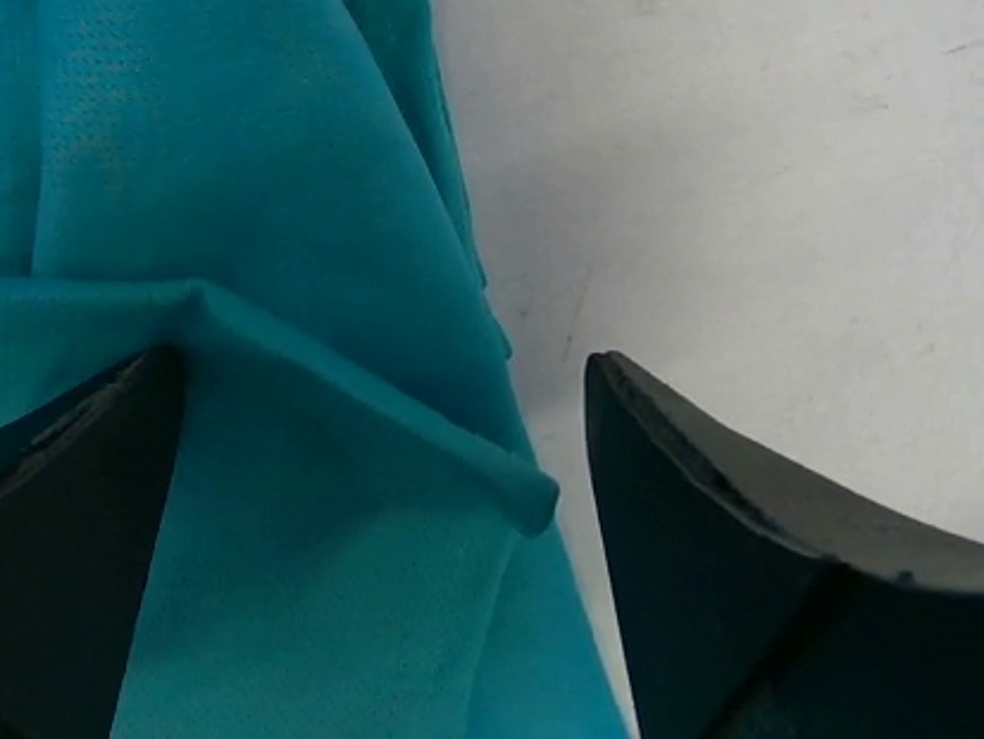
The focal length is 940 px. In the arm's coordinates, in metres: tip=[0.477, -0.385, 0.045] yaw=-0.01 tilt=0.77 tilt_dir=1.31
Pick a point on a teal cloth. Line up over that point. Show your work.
Teal cloth: pixel (48, 75)
Going straight down, the gripper lands at: (381, 361)
Offset right in the image: about -0.047 m
Offset up in the image: about 0.045 m
Image right, in the arm's axes = (cos(yaw), sin(yaw)) = (cos(-0.01), sin(-0.01)) = (1.000, -0.010)
Image up, in the arm's axes = (-sin(yaw), cos(yaw)) = (0.010, 1.000)
Move = offset right * image right + offset up * image up = -0.047 * (1.000, -0.010) + 0.045 * (0.010, 1.000) = (-0.047, 0.045) m
Goal = tip + move = (0.477, -0.385) + (-0.047, 0.045) = (0.430, -0.340) m
Distance to move = sqrt((-0.047)^2 + 0.045^2) = 0.065 m
Lined up already (within 0.02 m)? 0.065 >= 0.02, so no
